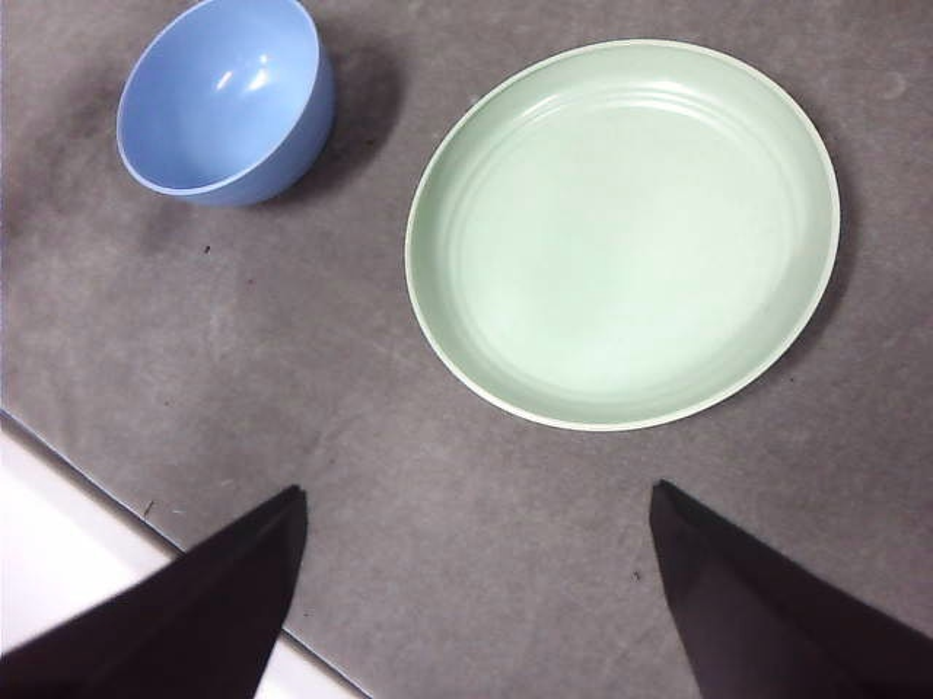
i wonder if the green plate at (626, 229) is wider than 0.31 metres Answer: no
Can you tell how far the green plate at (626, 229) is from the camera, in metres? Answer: The depth is 0.331 metres.
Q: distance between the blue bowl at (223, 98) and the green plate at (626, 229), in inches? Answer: Approximately 11.0 inches.
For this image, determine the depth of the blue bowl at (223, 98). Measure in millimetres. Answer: It's roughly 430 millimetres from the lens.
